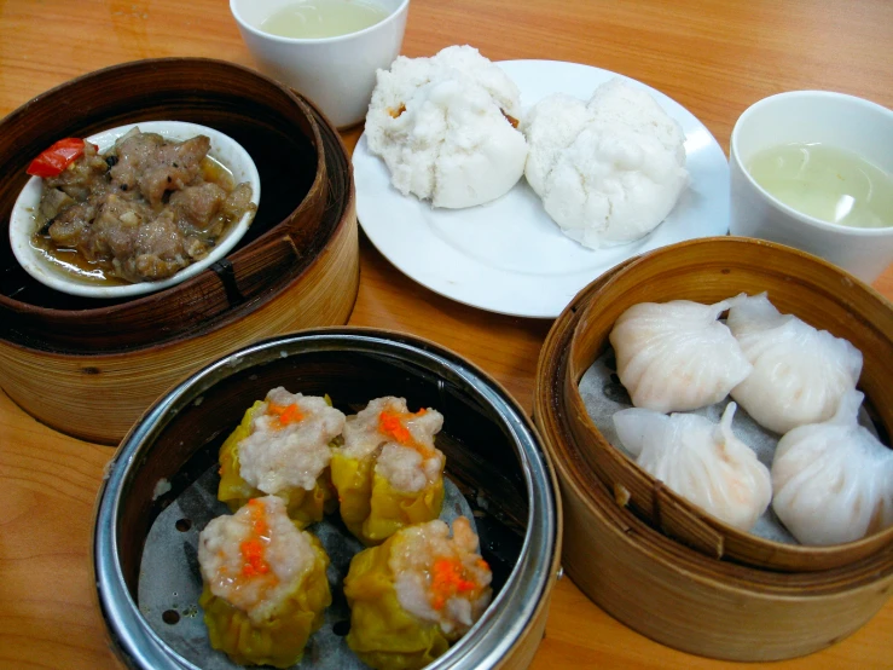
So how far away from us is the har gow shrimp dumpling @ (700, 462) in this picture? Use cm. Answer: About 35.6cm
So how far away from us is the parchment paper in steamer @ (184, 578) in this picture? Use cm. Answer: About 36.5cm
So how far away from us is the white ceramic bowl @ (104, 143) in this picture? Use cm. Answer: About 44.1cm
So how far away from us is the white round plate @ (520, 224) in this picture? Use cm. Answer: About 46.7cm
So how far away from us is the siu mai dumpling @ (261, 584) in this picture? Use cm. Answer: About 33.6cm
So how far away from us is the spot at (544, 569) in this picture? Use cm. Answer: About 32.3cm
